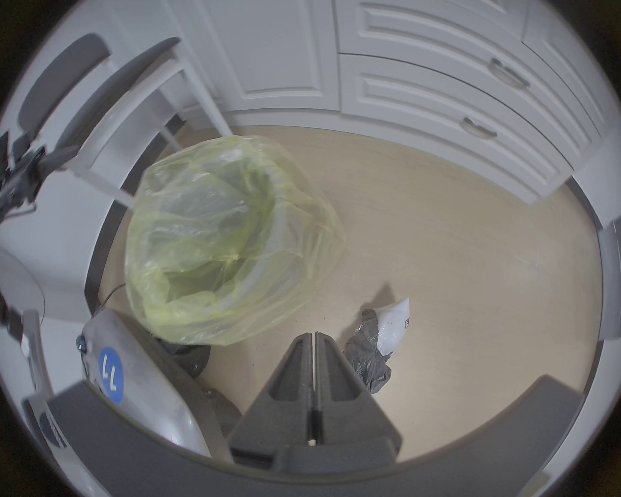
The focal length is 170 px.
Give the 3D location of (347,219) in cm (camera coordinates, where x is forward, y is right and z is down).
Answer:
(41.2, 9.3, -7.2)

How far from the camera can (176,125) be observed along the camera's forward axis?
0.699m

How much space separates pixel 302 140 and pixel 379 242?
0.431 meters

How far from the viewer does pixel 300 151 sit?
19.85 inches

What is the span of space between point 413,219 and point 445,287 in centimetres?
18.4

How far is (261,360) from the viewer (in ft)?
1.103

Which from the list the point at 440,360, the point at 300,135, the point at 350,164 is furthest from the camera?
the point at 300,135

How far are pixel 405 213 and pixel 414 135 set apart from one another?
26.9cm

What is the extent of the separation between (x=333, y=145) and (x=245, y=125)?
0.416 m

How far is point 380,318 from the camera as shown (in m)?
0.282

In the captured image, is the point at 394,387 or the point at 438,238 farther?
the point at 438,238

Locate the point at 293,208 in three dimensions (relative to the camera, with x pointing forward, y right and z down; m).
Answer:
(0.160, -0.017, -0.039)

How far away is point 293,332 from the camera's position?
349mm

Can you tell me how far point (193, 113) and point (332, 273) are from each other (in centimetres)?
91.8

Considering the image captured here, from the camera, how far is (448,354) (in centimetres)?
28.0

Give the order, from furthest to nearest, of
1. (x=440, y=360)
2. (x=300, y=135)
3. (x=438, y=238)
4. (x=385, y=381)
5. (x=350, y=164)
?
(x=300, y=135), (x=350, y=164), (x=438, y=238), (x=440, y=360), (x=385, y=381)

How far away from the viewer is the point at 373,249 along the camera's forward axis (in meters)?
0.381

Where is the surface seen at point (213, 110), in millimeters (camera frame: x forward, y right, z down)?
(352, -278, -396)

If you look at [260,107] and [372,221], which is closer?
[372,221]

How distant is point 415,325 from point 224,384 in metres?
0.485

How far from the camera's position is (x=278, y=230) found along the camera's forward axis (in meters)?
0.147

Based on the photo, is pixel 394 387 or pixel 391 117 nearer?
pixel 394 387

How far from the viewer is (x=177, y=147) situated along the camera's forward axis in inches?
22.15
